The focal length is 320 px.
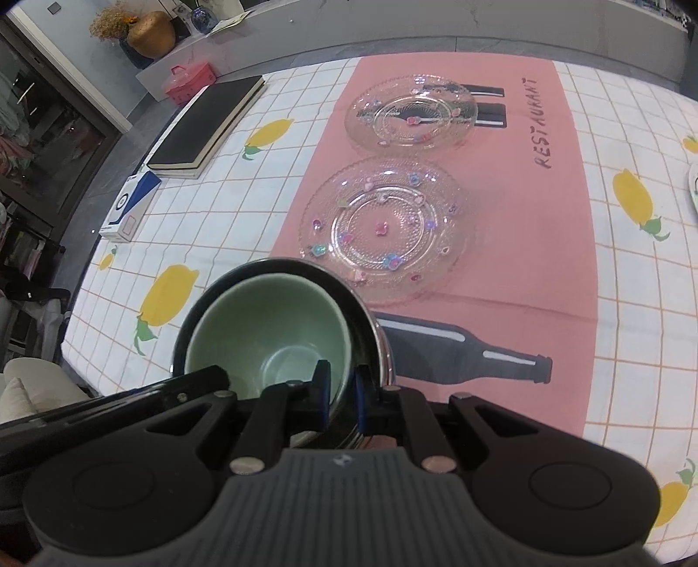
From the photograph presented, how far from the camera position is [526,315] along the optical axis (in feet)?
0.718

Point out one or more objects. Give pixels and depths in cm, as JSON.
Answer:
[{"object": "cloth", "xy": [463, 353], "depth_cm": 22.6}, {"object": "green bowl", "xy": [271, 323], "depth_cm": 18.5}]

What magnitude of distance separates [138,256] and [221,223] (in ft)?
0.532

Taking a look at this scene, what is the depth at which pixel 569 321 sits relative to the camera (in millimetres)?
205

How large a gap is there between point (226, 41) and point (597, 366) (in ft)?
6.537

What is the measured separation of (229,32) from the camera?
123.7 cm

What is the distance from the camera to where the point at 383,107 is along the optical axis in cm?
35.2

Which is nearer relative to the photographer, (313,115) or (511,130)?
(511,130)

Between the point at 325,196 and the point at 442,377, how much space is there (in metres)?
0.208

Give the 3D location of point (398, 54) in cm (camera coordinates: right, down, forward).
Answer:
(8.6, -37.3, 40.4)

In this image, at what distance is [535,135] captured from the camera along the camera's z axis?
271 millimetres

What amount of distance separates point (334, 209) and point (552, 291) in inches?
8.32

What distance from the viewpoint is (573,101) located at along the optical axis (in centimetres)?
27.2

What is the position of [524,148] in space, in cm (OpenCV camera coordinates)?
(18.3, -14.7, 27.1)

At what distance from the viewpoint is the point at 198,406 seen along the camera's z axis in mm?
81

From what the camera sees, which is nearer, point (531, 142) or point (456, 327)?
point (456, 327)

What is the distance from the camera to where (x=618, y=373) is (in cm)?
17.6

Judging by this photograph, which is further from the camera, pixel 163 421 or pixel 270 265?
pixel 270 265
